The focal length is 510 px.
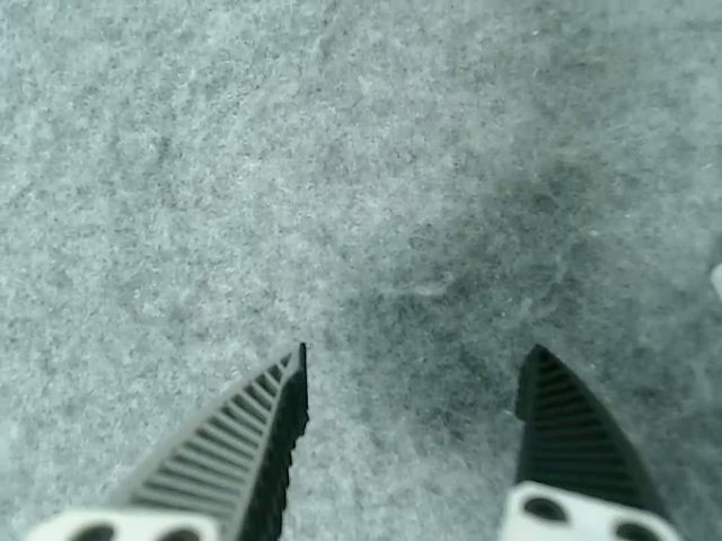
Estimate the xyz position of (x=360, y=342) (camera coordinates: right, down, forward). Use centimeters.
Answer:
(0.0, 2.2, 15.6)

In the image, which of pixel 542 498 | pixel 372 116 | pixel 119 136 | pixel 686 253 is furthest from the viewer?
pixel 119 136

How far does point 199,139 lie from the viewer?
0.179m

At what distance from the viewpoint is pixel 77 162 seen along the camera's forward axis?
0.620 feet

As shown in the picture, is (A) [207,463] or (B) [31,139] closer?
(A) [207,463]

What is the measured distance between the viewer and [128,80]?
0.189 meters

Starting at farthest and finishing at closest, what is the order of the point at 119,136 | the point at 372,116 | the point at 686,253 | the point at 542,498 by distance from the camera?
the point at 119,136, the point at 372,116, the point at 686,253, the point at 542,498

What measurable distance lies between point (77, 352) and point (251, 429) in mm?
115

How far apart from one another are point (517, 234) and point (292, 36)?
102mm

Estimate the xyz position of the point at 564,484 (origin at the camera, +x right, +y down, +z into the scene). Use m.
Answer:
(0.033, 0.034, 0.082)

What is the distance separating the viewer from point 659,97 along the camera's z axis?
14.6 centimetres

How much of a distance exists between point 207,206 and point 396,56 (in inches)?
3.17

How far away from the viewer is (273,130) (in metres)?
0.173

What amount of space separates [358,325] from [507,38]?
100mm

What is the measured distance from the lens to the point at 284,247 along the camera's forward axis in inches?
6.55

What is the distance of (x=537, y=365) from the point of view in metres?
0.115

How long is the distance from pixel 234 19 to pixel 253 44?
0.51 inches

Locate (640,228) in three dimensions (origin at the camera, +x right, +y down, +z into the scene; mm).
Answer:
(79, -12, 143)

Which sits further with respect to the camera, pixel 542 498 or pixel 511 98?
pixel 511 98

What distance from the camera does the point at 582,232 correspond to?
14.6 centimetres

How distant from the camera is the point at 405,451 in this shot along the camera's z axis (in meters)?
0.149

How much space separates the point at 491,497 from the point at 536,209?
3.27 inches

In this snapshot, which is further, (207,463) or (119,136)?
(119,136)
